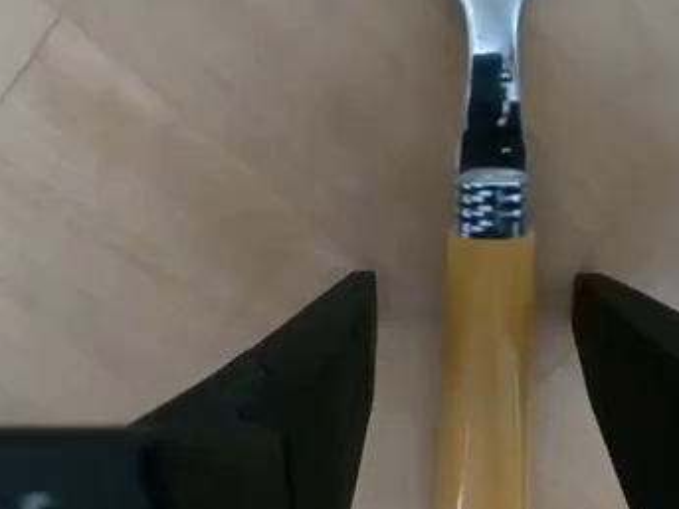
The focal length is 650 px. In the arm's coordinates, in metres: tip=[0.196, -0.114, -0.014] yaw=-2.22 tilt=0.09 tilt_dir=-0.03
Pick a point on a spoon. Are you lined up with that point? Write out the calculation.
Spoon: at (489, 123)
Spot straight below the gripper: (473, 296)
Offset right in the picture ≈ 0.001 m
Offset up in the picture ≈ 0.031 m
Picture right, in the arm's axes = (cos(yaw), sin(yaw)) = (cos(-2.22), sin(-2.22)) = (-0.605, -0.797)
Picture up, in the arm's axes = (-sin(yaw), cos(yaw)) = (0.797, -0.605)
Move = offset right × picture right + offset up × picture up = 0.001 × (-0.605, -0.797) + 0.031 × (0.797, -0.605) = (0.024, -0.020) m
Goal = tip + move = (0.196, -0.114) + (0.024, -0.020) = (0.220, -0.134) m
Length of the move = √(0.024² + (-0.020)²) = 0.031 m
Lined up (within 0.02 m)? 0.031 ≥ 0.02, so no
